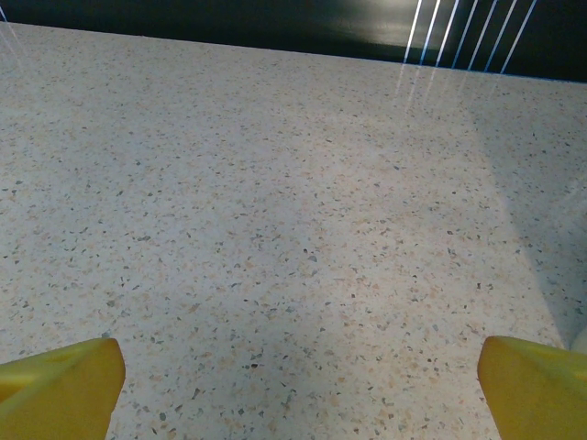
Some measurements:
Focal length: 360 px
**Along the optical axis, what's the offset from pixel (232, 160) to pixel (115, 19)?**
Approximately 0.165 meters.

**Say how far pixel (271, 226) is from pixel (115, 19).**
I get 0.385 meters.

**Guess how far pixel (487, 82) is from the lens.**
It's roughly 0.369 meters from the lens.

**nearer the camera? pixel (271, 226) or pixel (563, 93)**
Pixel (271, 226), by the look of it.

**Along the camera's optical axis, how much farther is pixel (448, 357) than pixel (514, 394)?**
My estimate is 0.093 meters.

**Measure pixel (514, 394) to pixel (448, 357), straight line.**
Around 0.100 meters, point to point.

